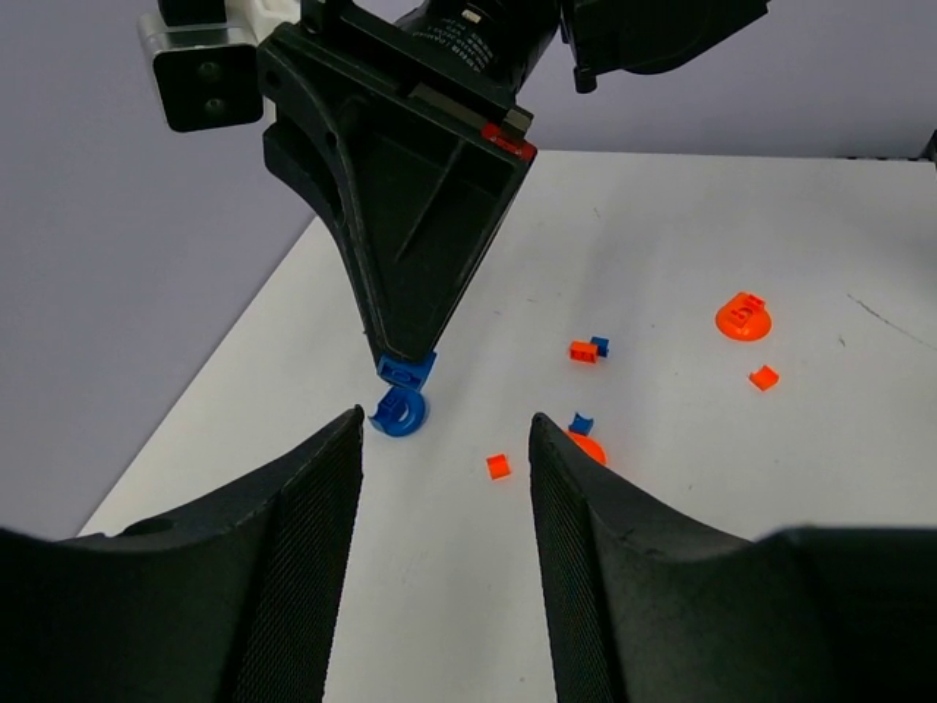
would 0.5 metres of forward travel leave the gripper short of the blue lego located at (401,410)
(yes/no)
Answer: No
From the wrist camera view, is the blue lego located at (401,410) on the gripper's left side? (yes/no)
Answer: Yes
